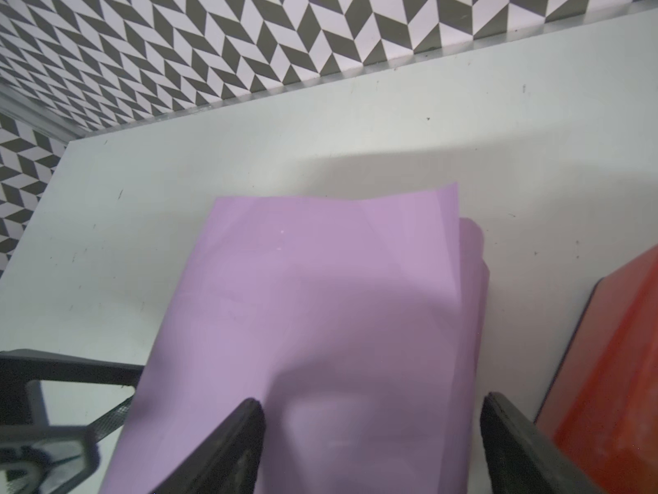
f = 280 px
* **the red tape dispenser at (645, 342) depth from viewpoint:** 6.5 cm
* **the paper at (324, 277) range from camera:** 10.1 cm
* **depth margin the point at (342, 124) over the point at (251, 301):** 13.9 cm
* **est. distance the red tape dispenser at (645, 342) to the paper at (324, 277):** 9.5 cm
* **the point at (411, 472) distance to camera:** 7.3 cm
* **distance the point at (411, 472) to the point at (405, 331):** 3.6 cm
